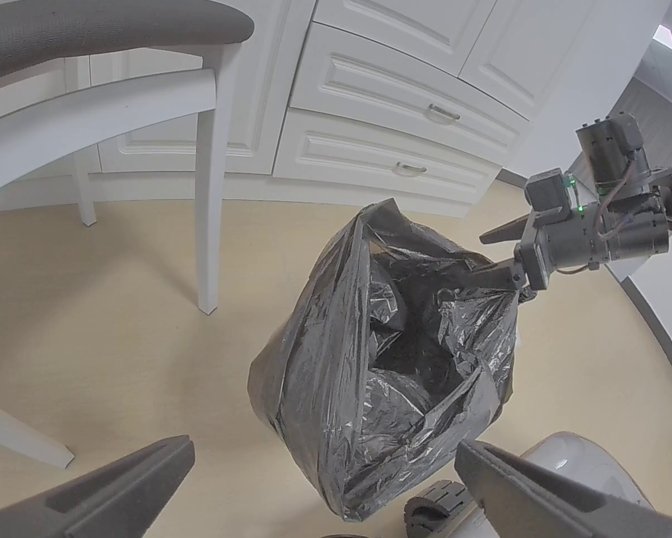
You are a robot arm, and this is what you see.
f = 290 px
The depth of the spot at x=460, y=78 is 65.2 cm.
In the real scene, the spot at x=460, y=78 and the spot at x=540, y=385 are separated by 82.3 cm, point to point.
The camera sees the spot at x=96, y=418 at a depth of 29.8 cm.
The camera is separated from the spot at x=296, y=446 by 14.5 cm.
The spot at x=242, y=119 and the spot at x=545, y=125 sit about 197.2 cm from each other.
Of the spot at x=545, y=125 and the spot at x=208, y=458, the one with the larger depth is the spot at x=545, y=125.
